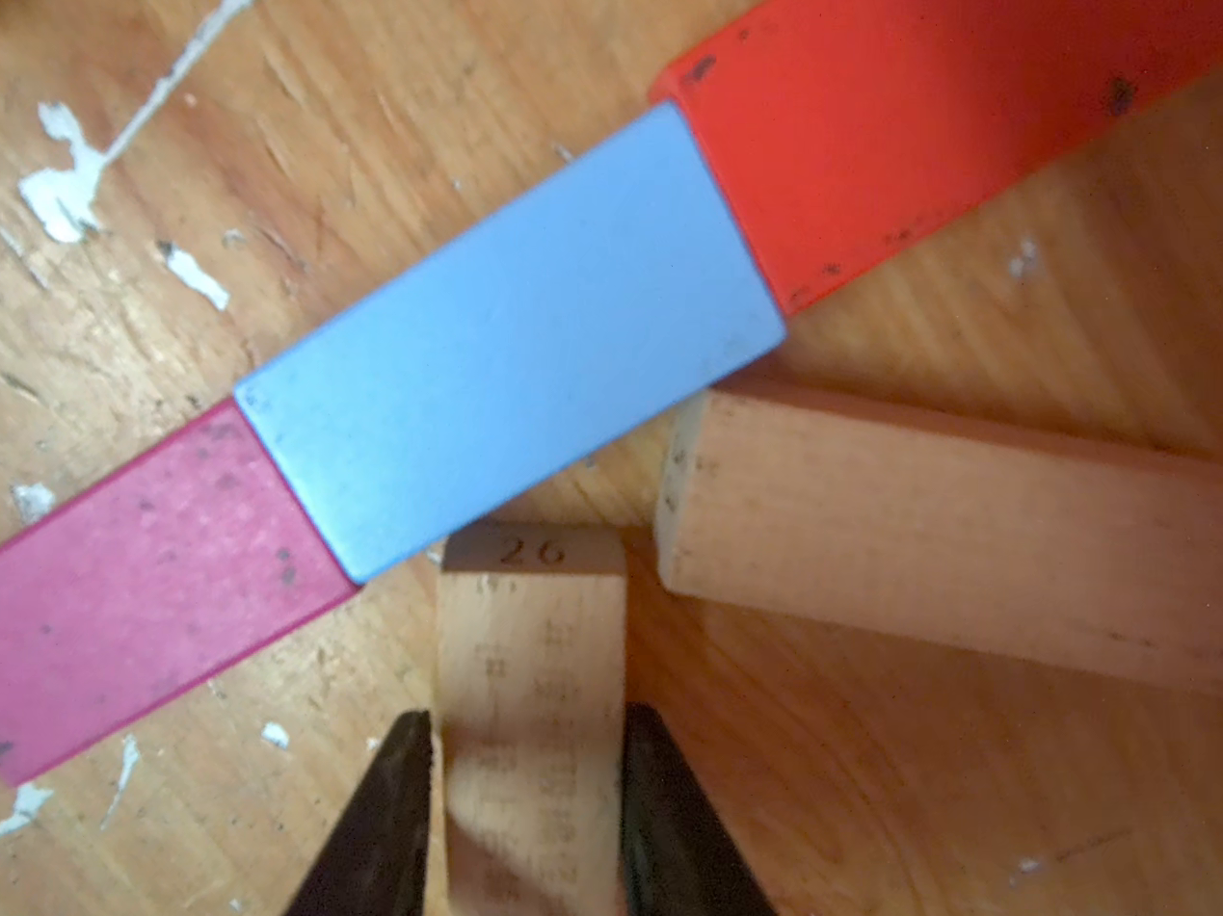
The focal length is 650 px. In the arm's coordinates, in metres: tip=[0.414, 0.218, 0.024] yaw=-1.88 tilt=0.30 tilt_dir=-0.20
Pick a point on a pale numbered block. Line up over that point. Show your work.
Pale numbered block: at (534, 636)
Where the gripper would land: (530, 747)
Gap right in the picture ≈ 0.000 m
Gap up in the picture ≈ 0.022 m
Picture right, in the arm's axes = (cos(yaw), sin(yaw)) = (cos(-1.88), sin(-1.88)) = (-0.304, -0.953)
Picture up, in the arm's axes = (-sin(yaw), cos(yaw)) = (0.953, -0.304)
Move = gap right × picture right + gap up × picture up = 0.000 × (-0.304, -0.953) + 0.022 × (0.953, -0.304) = (0.021, -0.007) m
Target = tip + move = (0.414, 0.218) + (0.021, -0.007) = (0.435, 0.211) m
Length of the move = √(0.021² + (-0.007)²) = 0.022 m
Lined up before moving (within 0.02 m)? 0.022 ≥ 0.02, so no
